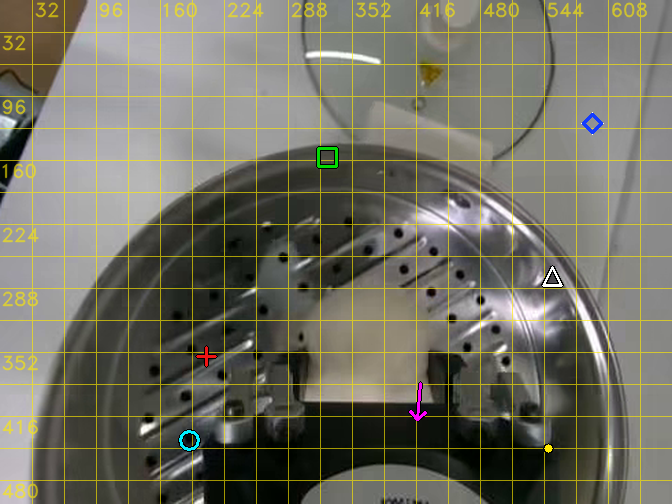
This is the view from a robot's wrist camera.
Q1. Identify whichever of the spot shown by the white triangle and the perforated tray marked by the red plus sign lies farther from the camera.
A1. the perforated tray marked by the red plus sign

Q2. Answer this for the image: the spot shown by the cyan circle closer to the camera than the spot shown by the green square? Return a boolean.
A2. false

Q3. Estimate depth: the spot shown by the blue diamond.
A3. about 50.8 centimeters

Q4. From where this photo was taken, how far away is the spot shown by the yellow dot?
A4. about 14.4 centimeters

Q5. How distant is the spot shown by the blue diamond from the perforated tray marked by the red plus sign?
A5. about 48.9 centimeters

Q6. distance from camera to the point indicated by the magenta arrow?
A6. about 15.6 centimeters

